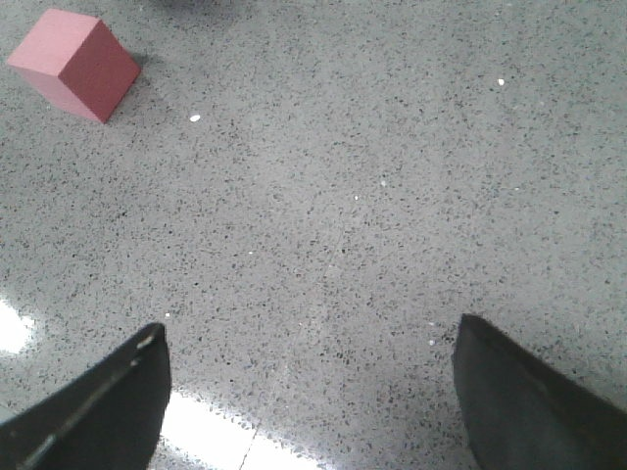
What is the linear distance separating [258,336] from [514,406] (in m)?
0.231

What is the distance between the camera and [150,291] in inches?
13.18

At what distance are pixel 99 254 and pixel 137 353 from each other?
0.287 m

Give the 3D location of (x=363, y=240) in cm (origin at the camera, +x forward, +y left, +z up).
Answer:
(31.6, -3.5, -1.1)

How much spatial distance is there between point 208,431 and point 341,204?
0.165 m

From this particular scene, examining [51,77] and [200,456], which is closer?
[200,456]

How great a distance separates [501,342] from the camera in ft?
0.324

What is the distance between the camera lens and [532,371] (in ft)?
0.286

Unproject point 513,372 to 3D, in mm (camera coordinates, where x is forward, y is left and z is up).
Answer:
(88, -37, -27)

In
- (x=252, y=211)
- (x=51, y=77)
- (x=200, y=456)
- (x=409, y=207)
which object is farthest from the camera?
(x=51, y=77)

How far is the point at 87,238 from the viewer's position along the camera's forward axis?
36.5 centimetres

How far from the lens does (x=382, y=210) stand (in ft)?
1.057

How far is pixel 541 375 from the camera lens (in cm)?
8.6

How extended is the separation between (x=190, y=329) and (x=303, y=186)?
0.123 m

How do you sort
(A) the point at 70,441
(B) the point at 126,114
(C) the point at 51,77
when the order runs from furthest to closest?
1. (B) the point at 126,114
2. (C) the point at 51,77
3. (A) the point at 70,441

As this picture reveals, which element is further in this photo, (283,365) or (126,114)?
(126,114)

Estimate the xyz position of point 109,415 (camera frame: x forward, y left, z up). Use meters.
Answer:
(0.084, 0.035, -0.033)

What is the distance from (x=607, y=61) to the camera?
0.332m

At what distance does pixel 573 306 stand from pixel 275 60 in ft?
0.928

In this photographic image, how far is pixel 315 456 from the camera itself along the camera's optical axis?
269 mm

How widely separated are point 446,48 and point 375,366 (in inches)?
9.47

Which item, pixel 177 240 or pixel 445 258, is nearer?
pixel 445 258

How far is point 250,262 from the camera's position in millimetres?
327
